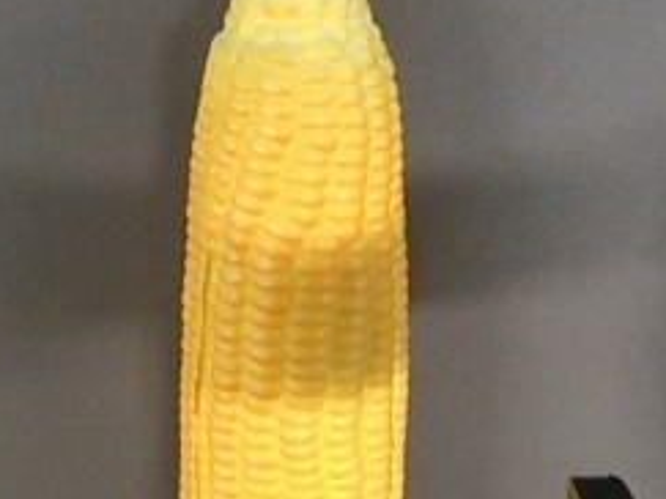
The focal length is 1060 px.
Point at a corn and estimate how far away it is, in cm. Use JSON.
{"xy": [297, 272], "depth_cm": 20.4}
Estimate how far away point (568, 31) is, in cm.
23.1
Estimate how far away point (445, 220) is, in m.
0.245
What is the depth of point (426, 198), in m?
0.243
